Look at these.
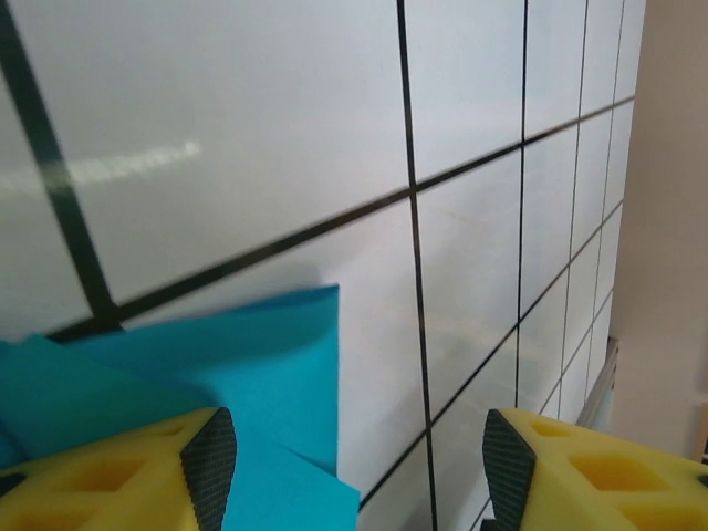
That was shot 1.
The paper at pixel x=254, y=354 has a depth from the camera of 100 millimetres.
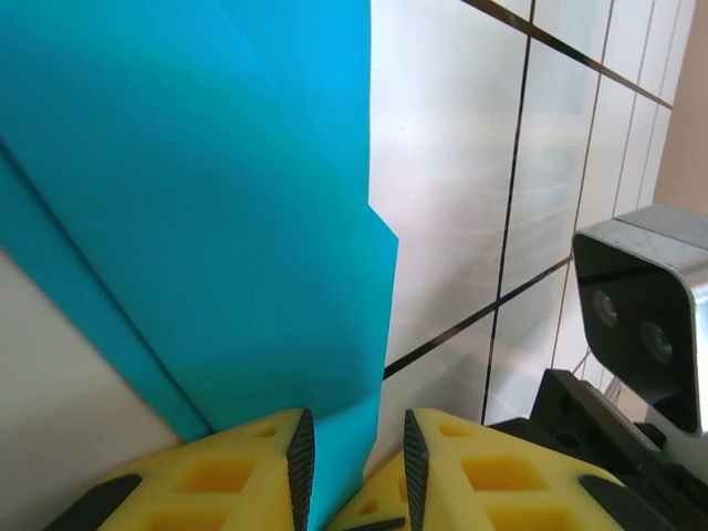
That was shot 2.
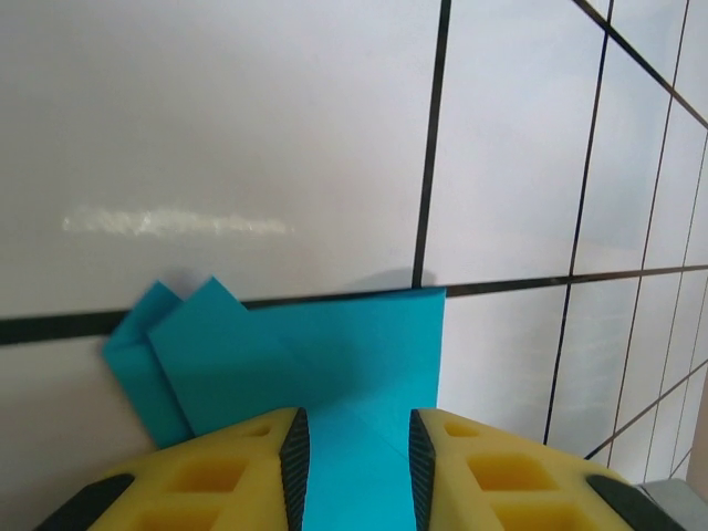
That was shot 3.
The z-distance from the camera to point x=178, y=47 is 68 millimetres.
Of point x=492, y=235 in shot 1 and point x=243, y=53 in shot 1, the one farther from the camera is point x=492, y=235 in shot 1.
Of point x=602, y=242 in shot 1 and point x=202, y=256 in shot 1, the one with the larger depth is point x=602, y=242 in shot 1.
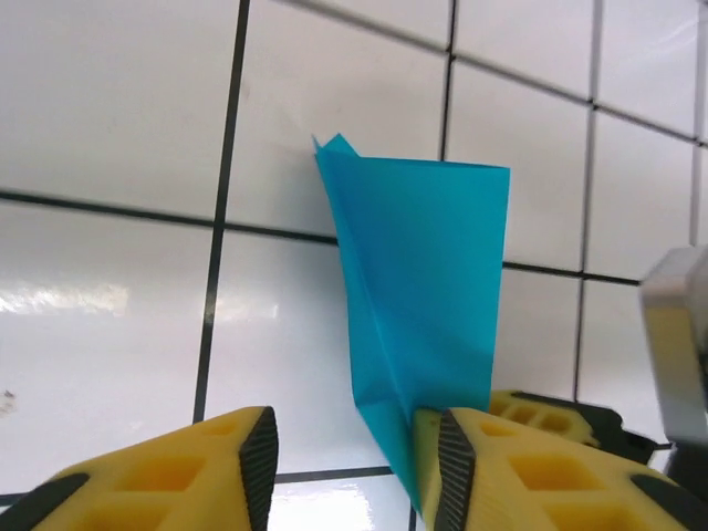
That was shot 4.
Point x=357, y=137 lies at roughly 195 millimetres from the camera.
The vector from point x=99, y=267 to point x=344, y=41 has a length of 138 millimetres.
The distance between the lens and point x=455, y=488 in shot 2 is 61 millimetres.
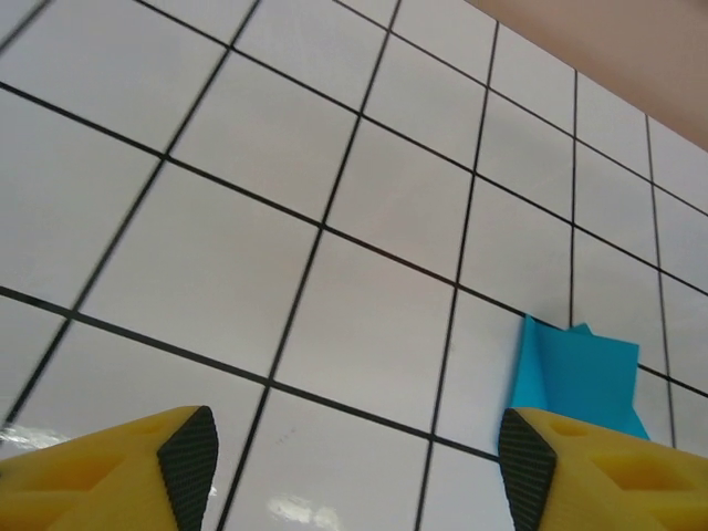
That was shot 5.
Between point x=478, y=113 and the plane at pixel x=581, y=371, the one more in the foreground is the plane at pixel x=581, y=371.
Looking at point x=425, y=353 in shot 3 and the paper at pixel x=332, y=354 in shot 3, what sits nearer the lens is the paper at pixel x=332, y=354 in shot 3.
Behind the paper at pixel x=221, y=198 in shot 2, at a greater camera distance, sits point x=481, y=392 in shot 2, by 114 millimetres.
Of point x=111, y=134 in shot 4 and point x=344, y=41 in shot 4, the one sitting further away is point x=344, y=41 in shot 4.
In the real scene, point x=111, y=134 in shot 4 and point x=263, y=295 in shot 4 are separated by 82 millimetres, point to point.
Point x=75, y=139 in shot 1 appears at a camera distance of 69 millimetres.
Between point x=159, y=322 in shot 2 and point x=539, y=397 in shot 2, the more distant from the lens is point x=539, y=397 in shot 2.
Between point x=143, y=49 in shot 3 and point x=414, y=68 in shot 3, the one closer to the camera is point x=143, y=49 in shot 3.
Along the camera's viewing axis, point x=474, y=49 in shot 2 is 123 millimetres out.
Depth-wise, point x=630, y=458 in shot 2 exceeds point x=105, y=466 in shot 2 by 50 millimetres.
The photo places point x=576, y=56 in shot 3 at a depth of 157 millimetres.
